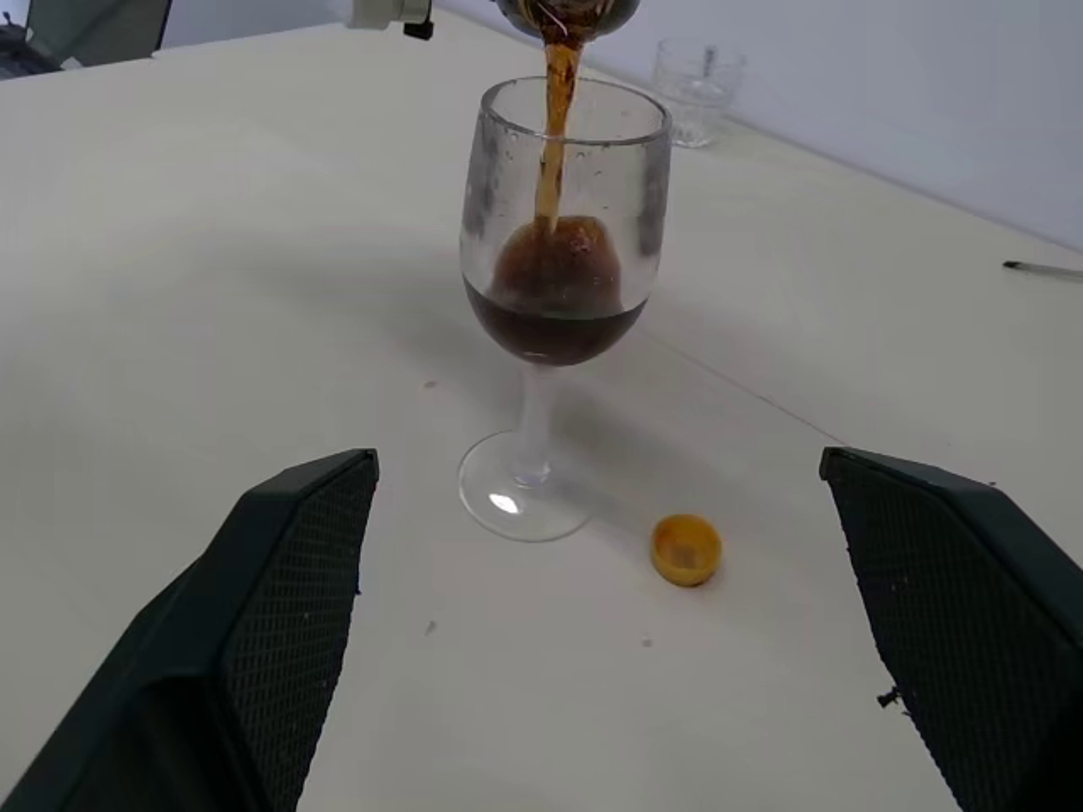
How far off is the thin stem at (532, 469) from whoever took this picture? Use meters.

0.315 meters

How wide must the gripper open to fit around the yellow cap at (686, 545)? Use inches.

1.2 inches

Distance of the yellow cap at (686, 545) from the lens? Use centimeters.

29.5 centimeters

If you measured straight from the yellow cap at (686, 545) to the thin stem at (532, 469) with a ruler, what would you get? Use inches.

3.1 inches

